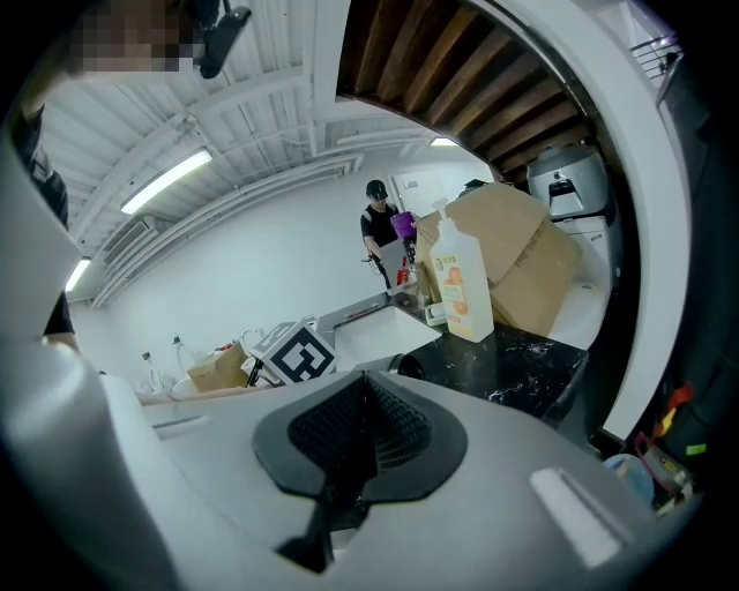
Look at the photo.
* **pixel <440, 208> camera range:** 0.33 m
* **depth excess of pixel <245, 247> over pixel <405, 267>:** 1.33 m
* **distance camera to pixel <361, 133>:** 1.85 m
